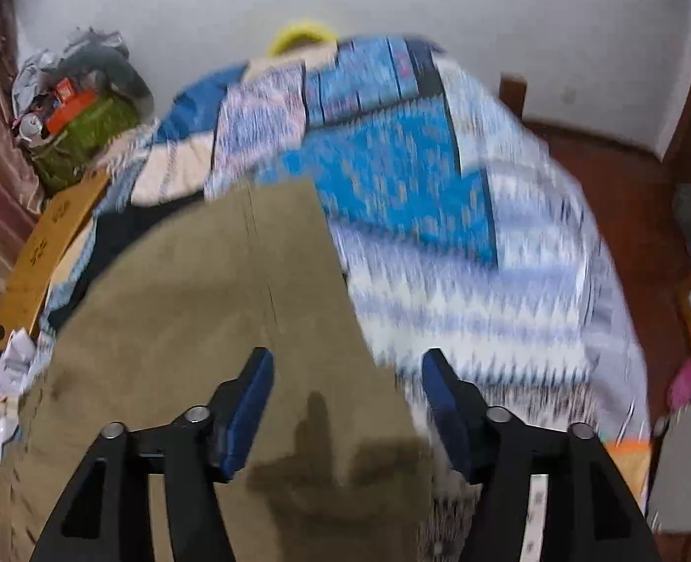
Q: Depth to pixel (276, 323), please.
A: roughly 20.2 cm
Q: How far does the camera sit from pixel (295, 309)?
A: roughly 21.2 cm
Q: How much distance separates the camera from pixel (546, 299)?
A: roughly 24.2 cm
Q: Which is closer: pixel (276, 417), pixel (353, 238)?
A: pixel (276, 417)
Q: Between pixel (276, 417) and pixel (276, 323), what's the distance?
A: roughly 6.5 cm
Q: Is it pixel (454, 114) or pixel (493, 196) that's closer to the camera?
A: pixel (493, 196)
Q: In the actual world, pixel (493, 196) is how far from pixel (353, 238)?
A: roughly 16.4 cm
